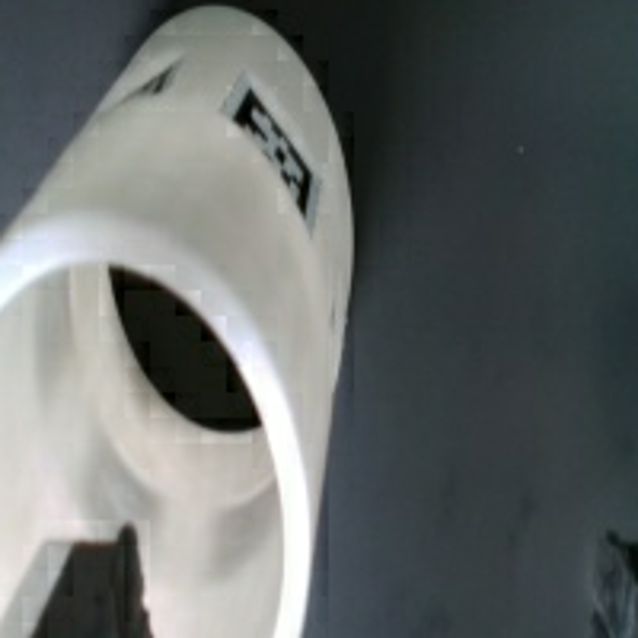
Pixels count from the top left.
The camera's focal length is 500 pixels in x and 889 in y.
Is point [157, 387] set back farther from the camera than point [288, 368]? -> yep
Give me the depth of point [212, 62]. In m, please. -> 0.126
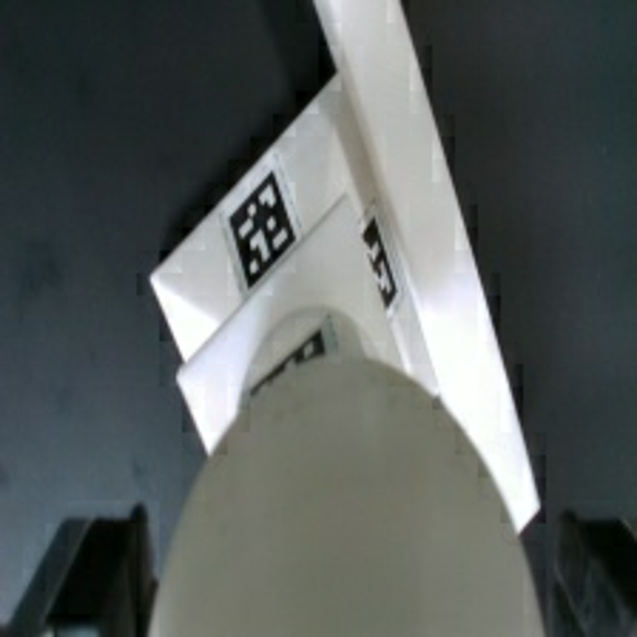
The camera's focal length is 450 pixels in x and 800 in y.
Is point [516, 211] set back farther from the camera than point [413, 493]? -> yep
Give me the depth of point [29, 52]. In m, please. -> 0.167
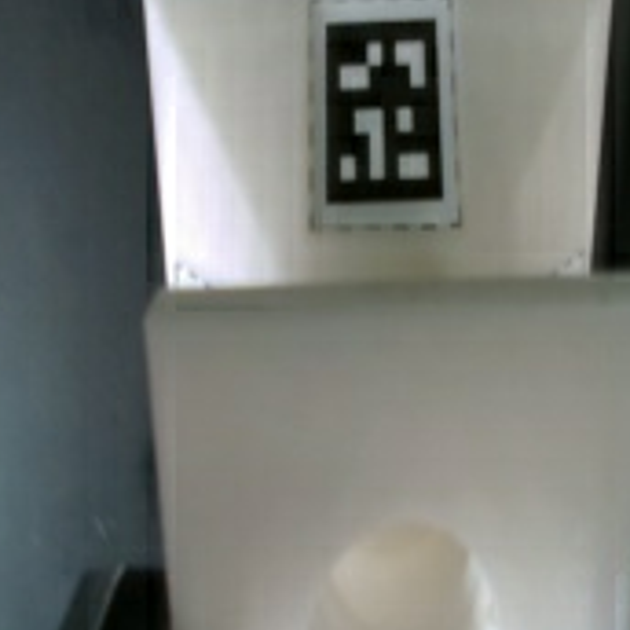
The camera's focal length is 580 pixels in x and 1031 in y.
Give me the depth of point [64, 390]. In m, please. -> 0.135
